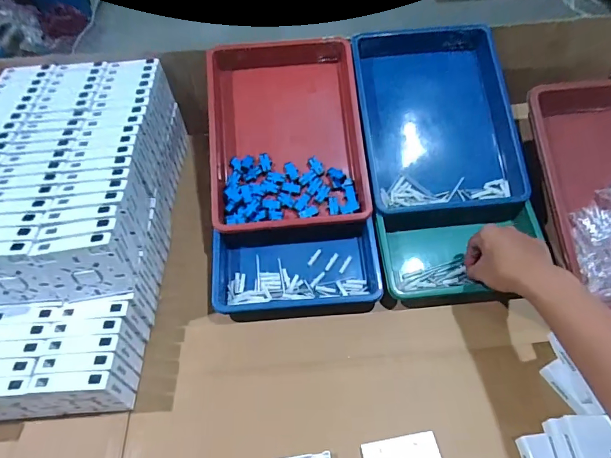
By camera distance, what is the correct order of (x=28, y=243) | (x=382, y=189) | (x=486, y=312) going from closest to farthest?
(x=28, y=243)
(x=486, y=312)
(x=382, y=189)

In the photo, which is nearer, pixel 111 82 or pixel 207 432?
pixel 207 432

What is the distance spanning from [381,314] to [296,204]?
0.207m

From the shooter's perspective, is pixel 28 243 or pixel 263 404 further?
pixel 263 404

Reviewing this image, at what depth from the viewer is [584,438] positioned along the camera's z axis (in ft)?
1.325

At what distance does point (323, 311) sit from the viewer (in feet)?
1.856

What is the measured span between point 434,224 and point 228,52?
0.442m

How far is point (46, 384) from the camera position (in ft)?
1.440

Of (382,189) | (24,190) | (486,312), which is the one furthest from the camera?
(382,189)

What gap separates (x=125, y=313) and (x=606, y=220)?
2.219 ft

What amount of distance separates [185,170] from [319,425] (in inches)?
19.54

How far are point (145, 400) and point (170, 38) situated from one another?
2546 mm

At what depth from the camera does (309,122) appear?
2.163 feet

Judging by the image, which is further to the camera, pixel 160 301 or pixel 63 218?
pixel 160 301

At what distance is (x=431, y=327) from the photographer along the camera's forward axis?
1.784 ft

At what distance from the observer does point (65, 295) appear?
1.595 feet

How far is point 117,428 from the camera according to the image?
1.569 ft

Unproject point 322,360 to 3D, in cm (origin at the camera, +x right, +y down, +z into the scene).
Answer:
(2.2, 17.5, 52.7)

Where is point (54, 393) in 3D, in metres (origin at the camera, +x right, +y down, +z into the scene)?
(-0.281, 0.185, 0.442)

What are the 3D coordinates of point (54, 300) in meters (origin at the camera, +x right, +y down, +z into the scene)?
(-0.313, 0.089, 0.492)

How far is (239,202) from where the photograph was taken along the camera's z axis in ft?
1.969

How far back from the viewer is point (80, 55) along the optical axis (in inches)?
94.44

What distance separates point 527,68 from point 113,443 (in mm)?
859
